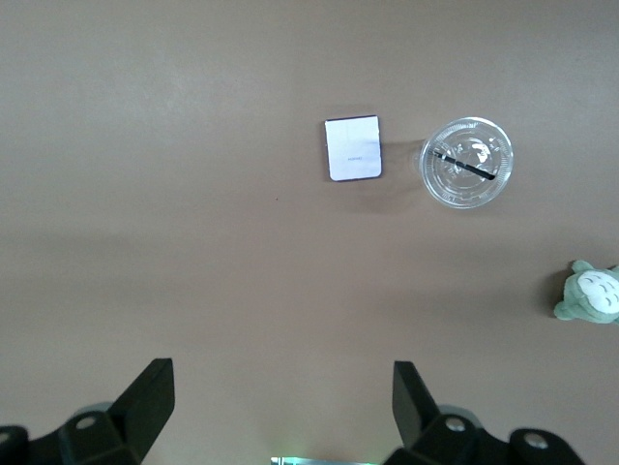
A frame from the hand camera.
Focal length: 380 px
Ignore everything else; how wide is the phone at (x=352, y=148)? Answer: 3.0 in
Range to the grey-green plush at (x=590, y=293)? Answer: 20.1 in
